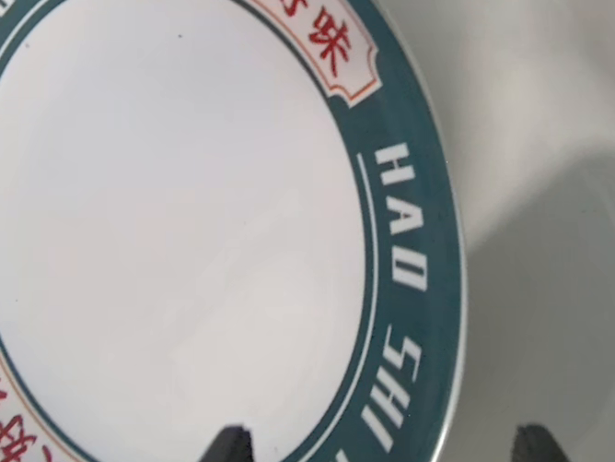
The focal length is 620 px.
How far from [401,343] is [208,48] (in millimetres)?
88

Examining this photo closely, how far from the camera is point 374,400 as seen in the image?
15.8cm

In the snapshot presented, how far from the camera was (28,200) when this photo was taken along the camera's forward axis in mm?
210

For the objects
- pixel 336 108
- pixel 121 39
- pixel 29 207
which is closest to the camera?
pixel 336 108

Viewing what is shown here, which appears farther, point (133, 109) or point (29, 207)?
point (29, 207)

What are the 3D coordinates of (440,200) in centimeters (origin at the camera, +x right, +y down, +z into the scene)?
(3.0, -0.7, 13.8)

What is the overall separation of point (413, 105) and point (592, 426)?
0.294 feet

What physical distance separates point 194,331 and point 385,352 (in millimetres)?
66

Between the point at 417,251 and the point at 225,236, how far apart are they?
0.062 meters

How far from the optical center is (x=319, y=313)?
0.563ft

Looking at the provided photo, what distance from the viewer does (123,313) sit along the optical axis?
20.7cm

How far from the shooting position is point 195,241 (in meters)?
0.189

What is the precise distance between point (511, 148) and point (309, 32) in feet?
0.188

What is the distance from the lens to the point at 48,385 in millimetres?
216

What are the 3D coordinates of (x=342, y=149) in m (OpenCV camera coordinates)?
(0.009, -0.020, 0.155)

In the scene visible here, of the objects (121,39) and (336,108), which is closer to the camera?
(336,108)

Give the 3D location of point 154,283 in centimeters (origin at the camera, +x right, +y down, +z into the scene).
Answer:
(-4.5, 1.3, 20.0)

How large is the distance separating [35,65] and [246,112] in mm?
71

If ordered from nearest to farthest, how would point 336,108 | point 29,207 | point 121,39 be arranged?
point 336,108
point 121,39
point 29,207

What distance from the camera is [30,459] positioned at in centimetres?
21.5

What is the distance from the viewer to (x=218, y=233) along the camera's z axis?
185mm

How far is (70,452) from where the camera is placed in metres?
0.212
